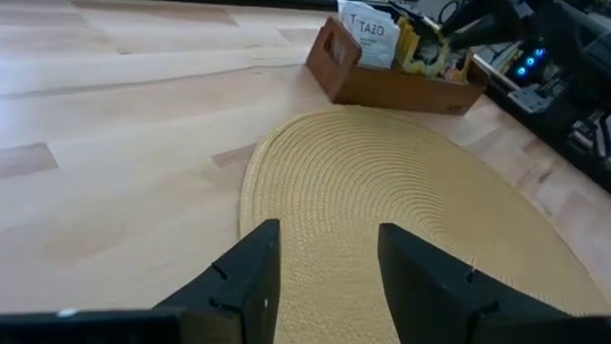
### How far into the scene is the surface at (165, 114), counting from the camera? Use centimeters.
29.1 cm.

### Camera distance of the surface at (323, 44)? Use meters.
0.414 m.

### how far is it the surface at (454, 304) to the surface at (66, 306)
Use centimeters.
18.2 cm.

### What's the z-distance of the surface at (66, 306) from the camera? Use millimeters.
173 mm.

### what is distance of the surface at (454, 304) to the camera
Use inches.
2.6 in.

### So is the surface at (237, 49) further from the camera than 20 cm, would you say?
Yes.

